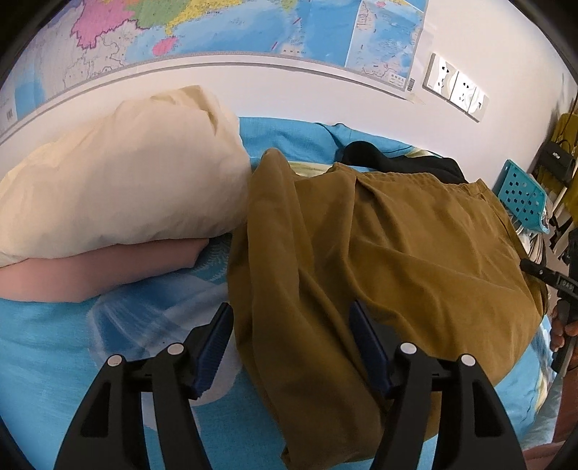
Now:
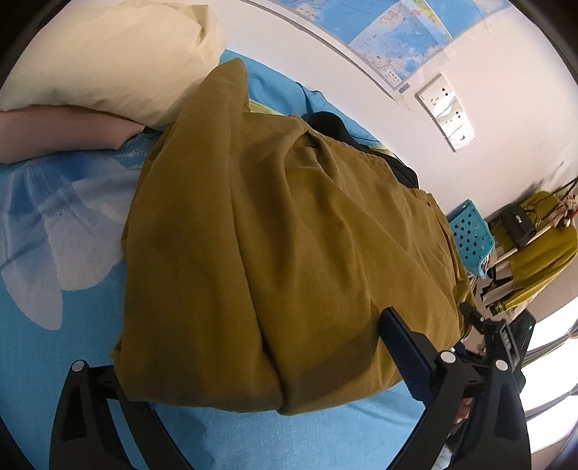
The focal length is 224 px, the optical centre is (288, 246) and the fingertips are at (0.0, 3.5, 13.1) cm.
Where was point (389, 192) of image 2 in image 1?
[447, 210]
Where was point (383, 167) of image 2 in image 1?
[432, 183]
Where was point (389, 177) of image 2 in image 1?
[441, 193]
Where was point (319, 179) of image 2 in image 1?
[390, 254]
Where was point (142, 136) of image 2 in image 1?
[207, 244]
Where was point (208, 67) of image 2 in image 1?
[239, 156]
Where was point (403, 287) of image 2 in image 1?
[485, 315]
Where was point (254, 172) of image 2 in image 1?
[326, 274]
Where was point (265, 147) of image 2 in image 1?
[328, 233]
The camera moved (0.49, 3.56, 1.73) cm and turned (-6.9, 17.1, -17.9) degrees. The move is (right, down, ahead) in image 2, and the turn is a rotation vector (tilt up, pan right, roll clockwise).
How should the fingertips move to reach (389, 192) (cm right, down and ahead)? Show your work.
In image 1: (447, 210)
Lens distortion: too large to triangulate
Depth by eye ≈ 20.4 cm
Right of the camera ≈ 10.1 cm
Down from the camera ≈ -5.5 cm
Offset = (right, down, depth) - fingertips = (10.1, -5.5, 20.4) - (0.0, 3.5, 13.1) = (10.1, -9.0, 7.3) cm
Would the fingertips close on that exact spot? no
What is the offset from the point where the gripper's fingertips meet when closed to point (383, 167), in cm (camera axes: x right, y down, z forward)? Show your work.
In image 1: (432, 183)
Lens distortion: too large to triangulate
Depth by eye ≈ 23.4 cm
Right of the camera ≈ 11.2 cm
Down from the camera ≈ -9.3 cm
Offset = (right, down, depth) - fingertips = (11.2, -9.3, 23.4) - (0.0, 3.5, 13.1) = (11.2, -12.8, 10.3) cm
Would the fingertips close on that exact spot? no
